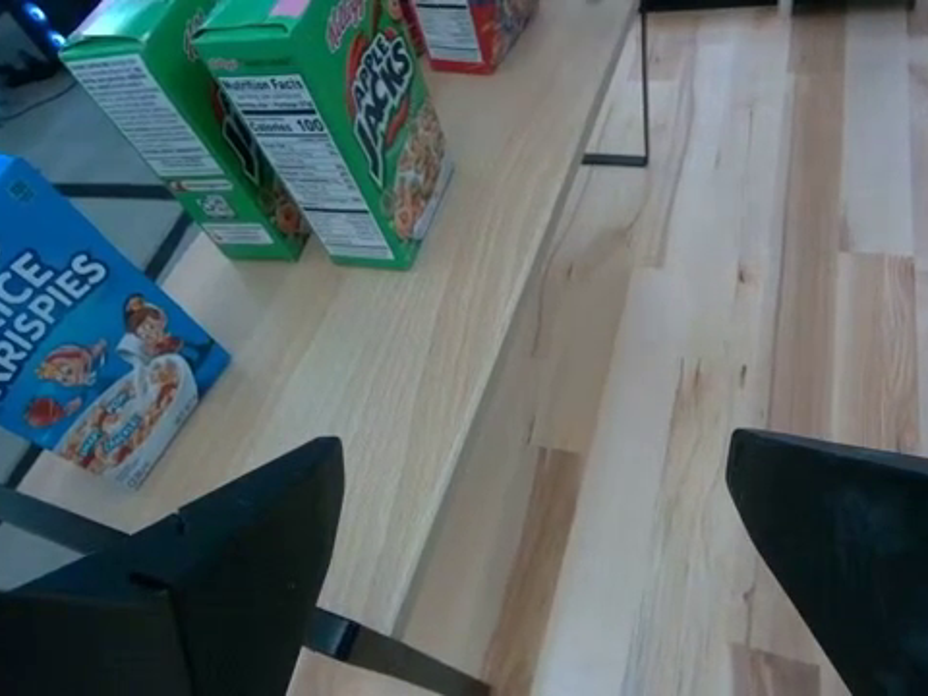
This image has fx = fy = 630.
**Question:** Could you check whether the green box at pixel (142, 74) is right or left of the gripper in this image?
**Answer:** left

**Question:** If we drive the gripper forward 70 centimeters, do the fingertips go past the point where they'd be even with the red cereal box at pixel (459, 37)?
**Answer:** yes

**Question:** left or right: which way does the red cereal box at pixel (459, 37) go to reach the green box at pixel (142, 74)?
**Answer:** left

